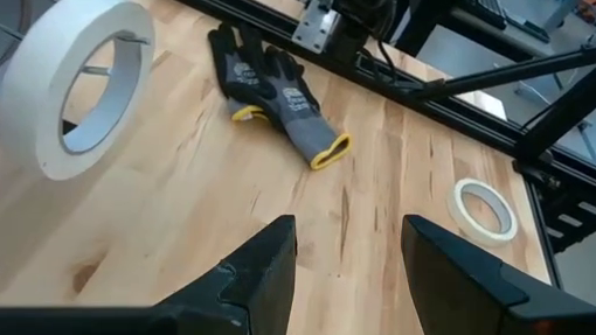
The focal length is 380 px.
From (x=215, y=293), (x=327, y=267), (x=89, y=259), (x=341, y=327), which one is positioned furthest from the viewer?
(x=327, y=267)

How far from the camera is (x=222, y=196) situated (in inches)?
15.37

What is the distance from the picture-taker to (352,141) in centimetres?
51.6

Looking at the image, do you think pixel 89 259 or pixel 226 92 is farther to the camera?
pixel 226 92

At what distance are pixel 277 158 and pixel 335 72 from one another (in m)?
0.23

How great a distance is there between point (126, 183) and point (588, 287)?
218.1 centimetres

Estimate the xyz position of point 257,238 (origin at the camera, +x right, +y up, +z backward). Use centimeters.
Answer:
(-0.9, -1.7, -8.9)

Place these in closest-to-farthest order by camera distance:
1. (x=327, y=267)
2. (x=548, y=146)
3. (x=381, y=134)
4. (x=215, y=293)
1. (x=215, y=293)
2. (x=327, y=267)
3. (x=381, y=134)
4. (x=548, y=146)

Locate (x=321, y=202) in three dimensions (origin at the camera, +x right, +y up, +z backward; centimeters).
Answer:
(2.7, -4.0, -42.9)

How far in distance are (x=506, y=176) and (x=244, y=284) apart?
0.63m

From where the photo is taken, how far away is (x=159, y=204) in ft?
1.19

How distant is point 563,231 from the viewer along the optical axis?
0.70 m

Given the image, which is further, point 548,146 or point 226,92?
point 548,146

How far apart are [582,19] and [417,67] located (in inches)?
166.01

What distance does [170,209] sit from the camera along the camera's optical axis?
36.1 centimetres

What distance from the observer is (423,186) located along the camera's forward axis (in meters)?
0.51

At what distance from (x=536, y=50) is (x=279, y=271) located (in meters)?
1.26

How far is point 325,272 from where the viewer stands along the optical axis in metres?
0.37

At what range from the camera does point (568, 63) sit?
1.706 feet

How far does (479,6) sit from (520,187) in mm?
709

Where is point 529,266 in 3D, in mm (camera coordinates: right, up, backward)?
(305, -131, -477)

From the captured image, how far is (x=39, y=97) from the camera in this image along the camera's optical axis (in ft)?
0.63

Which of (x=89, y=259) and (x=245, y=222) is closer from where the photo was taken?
(x=89, y=259)
